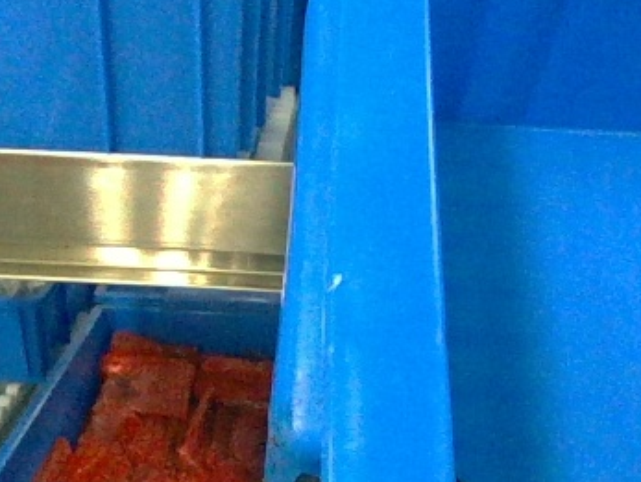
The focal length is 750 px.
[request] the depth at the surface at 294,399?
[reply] approx. 92 mm
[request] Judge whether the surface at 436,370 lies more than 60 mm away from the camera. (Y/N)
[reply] Y
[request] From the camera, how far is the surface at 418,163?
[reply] approx. 108 mm
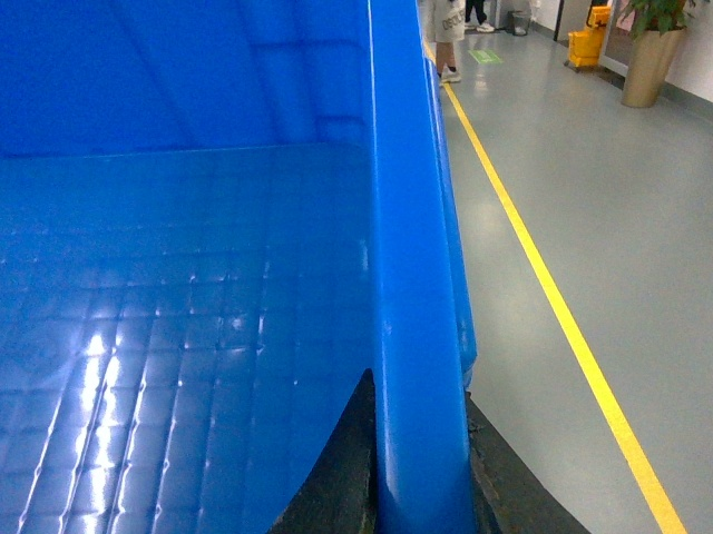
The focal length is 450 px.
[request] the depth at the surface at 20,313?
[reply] approx. 270 mm
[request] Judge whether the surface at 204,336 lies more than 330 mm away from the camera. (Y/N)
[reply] N
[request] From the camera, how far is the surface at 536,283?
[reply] approx. 1806 mm
